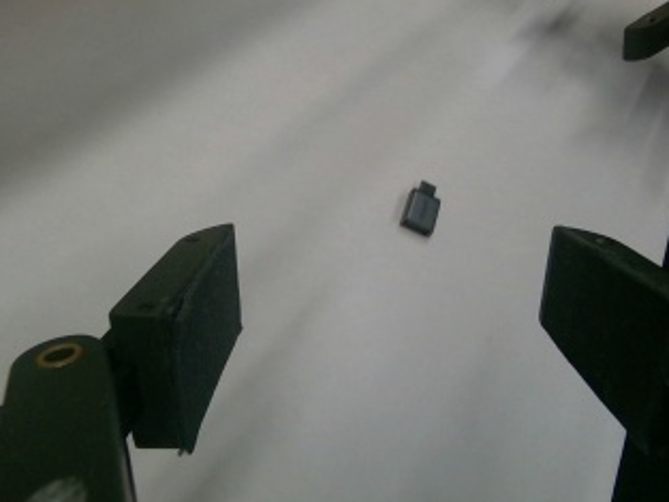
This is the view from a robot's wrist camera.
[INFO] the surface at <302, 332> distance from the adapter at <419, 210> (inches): 3.0
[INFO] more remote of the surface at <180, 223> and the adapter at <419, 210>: adapter at <419, 210>
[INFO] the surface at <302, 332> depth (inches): 6.7
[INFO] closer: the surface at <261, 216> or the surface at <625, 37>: surface at <261, 216>
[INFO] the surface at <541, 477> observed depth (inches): 6.7
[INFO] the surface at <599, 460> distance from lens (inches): 7.1
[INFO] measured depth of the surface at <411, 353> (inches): 7.0
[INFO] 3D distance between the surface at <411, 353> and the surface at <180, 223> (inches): 4.0
